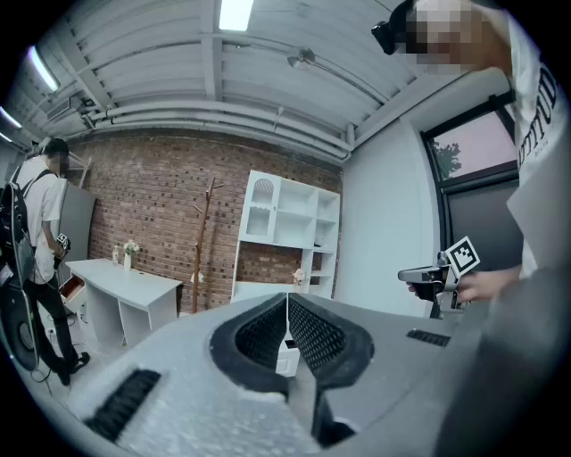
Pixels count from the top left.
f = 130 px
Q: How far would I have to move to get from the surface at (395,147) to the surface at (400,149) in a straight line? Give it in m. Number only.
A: 0.068
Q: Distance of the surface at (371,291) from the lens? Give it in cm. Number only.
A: 120.6
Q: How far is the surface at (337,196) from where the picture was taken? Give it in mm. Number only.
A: 1476
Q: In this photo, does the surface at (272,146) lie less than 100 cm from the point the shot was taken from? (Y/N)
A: N.
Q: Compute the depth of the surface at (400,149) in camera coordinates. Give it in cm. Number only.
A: 106.2
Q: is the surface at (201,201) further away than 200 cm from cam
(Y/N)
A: N.
